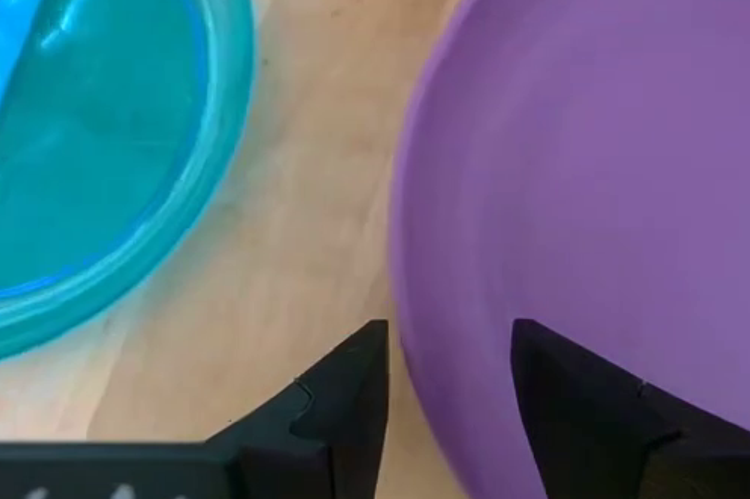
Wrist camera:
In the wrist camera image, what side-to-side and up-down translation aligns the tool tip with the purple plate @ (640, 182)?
52 millimeters to the right, 32 millimeters up.
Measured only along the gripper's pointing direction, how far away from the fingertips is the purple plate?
31 millimeters.
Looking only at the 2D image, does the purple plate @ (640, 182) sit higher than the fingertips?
Yes.
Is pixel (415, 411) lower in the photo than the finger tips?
Yes.
